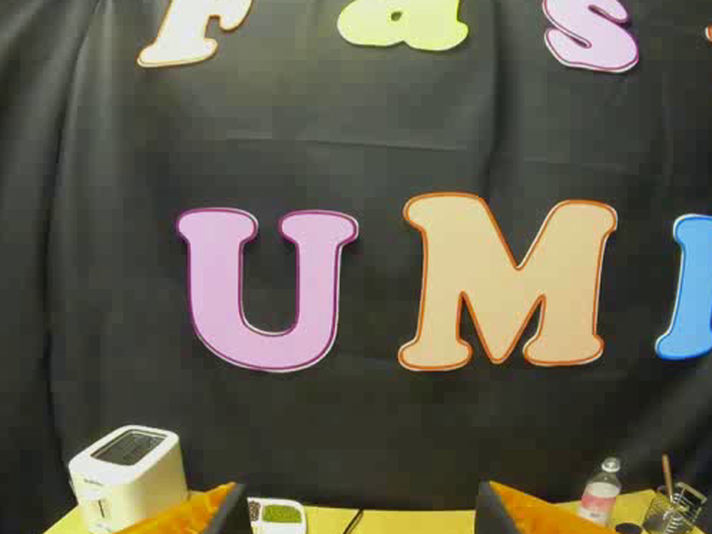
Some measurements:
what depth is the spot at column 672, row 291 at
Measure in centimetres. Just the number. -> 66.6
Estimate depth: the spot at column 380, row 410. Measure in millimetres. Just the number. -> 697
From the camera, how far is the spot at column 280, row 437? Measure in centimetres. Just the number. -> 70.6
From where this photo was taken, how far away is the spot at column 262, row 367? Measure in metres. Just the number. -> 0.700
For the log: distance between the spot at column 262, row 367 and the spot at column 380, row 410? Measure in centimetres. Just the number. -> 20.3
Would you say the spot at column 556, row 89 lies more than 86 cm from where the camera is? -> No.
